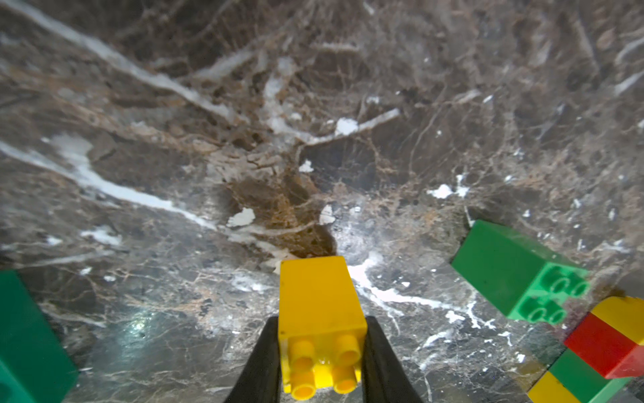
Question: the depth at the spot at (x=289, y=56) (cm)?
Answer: 8.1 cm

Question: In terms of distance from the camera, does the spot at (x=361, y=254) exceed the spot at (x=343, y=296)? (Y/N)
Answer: Y

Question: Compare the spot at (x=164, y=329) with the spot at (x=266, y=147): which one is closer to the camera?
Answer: the spot at (x=266, y=147)

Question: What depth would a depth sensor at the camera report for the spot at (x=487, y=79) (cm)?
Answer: 10.0 cm

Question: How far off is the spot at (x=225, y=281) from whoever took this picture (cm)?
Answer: 11.1 cm

